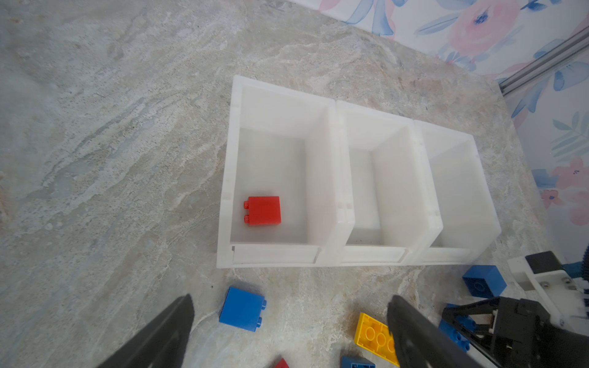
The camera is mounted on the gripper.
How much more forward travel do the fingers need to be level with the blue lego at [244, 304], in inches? 3.0 in
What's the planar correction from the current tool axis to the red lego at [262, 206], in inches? 1.3 in to the left, 1.7 in down
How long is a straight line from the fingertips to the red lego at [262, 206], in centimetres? 15.6 cm
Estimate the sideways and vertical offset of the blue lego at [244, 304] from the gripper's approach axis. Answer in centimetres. 4.8 cm to the left, 10.9 cm down
